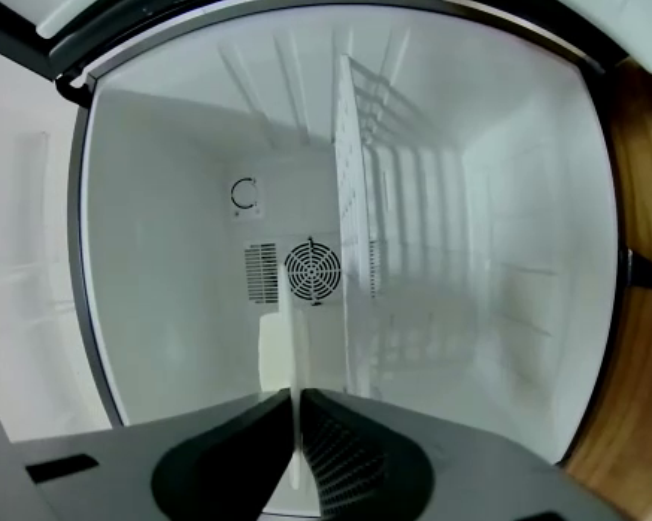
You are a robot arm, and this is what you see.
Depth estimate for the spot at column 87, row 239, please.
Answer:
Around 12.6 centimetres.
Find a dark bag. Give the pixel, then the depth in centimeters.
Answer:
I'd need a view that shows the dark bag, and this one doesn't.
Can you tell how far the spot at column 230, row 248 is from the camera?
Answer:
Around 33.7 centimetres.
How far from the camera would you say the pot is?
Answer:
I don't see any pot in this image.
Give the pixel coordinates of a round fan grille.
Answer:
column 309, row 270
